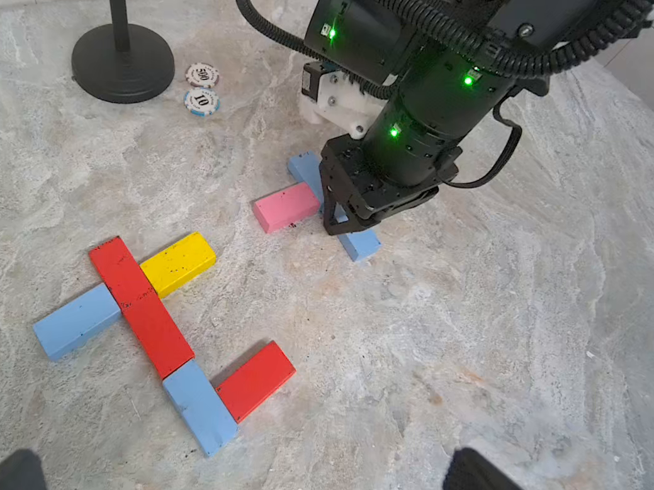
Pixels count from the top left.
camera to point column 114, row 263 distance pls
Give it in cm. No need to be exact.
33 cm
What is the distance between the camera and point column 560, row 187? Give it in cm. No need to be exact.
57 cm
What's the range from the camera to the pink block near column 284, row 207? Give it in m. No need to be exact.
0.40 m
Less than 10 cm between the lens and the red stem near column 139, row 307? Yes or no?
no
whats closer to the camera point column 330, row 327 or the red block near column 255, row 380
the red block near column 255, row 380
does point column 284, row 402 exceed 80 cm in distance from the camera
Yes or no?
no
